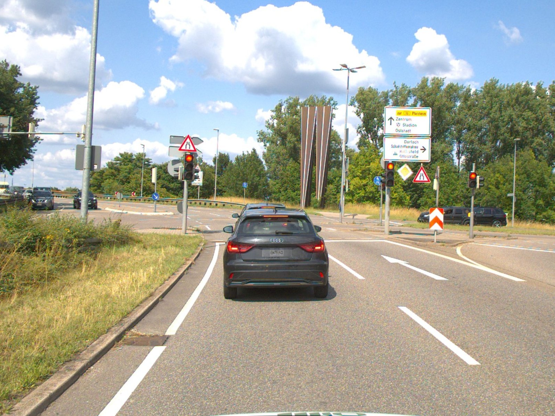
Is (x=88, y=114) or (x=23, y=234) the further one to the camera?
(x=88, y=114)

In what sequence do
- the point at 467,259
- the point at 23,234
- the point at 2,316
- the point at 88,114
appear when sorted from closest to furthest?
the point at 2,316, the point at 23,234, the point at 88,114, the point at 467,259

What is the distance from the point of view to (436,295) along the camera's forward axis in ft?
31.0

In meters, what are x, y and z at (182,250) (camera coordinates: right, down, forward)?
(-2.66, 1.12, 15.73)

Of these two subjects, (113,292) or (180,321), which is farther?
(113,292)

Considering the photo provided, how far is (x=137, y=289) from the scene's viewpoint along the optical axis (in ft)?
29.4

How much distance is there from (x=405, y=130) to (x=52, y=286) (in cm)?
2101

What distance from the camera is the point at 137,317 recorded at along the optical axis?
727 centimetres

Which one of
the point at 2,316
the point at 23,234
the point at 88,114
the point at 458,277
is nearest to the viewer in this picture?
the point at 2,316

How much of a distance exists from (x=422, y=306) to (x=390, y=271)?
165 inches

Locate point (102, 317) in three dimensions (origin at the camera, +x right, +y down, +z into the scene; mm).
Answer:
(-2081, 1234, 6710)

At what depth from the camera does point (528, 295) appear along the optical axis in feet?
32.1

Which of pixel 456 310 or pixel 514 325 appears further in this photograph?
pixel 456 310

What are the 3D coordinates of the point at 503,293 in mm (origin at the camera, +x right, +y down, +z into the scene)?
(3994, 1439, 9798)

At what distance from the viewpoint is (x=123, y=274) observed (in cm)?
1030

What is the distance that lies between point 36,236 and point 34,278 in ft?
4.98

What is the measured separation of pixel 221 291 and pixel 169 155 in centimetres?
1605

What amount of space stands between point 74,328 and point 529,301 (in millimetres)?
6937

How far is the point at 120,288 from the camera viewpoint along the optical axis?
8792 mm

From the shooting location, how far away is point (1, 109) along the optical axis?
1791 inches

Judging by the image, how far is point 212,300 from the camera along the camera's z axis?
349 inches

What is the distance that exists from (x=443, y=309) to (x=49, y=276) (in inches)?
229

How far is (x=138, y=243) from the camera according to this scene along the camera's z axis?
673 inches
